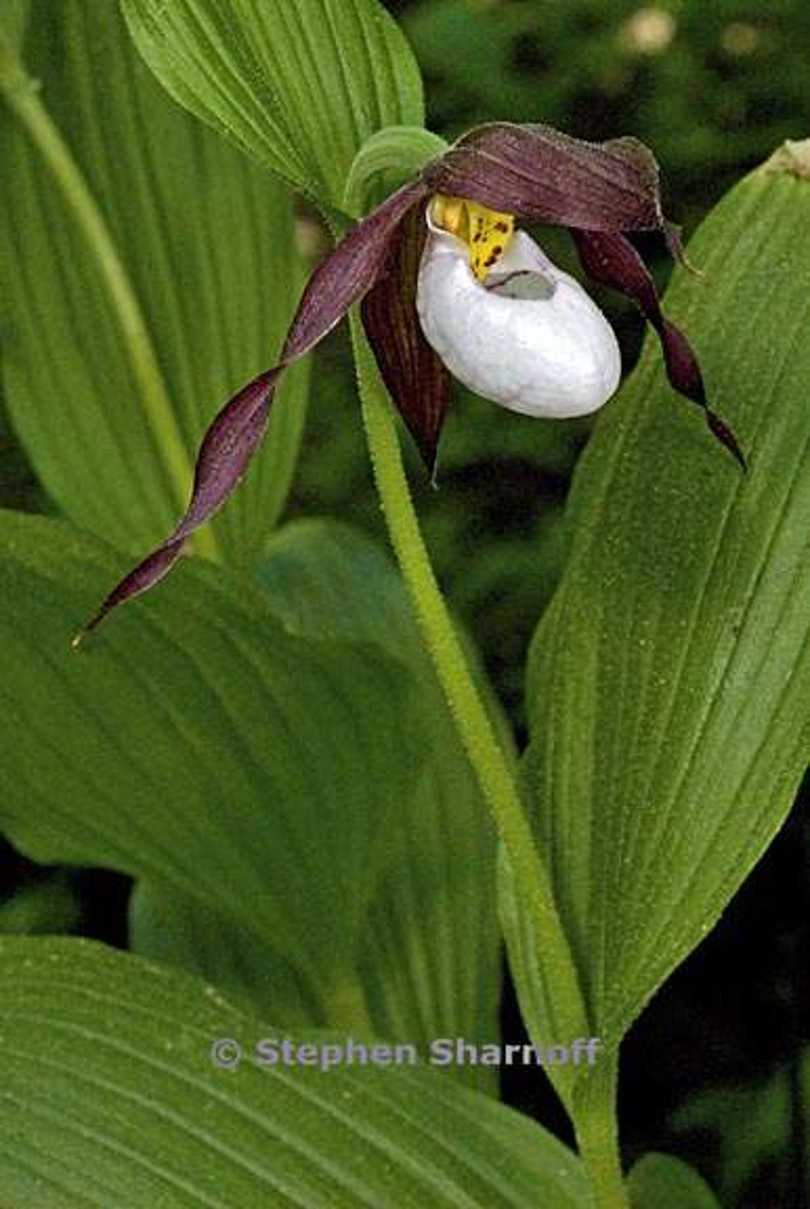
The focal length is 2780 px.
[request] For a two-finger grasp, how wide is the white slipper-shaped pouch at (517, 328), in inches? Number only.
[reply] 0.7
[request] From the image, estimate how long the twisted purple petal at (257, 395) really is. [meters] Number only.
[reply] 0.065
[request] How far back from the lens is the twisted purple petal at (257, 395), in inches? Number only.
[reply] 12.6
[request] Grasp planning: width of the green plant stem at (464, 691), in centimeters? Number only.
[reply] 0.4
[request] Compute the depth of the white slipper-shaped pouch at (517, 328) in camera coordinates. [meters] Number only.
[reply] 0.320
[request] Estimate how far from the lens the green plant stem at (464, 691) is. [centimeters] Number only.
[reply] 35.0
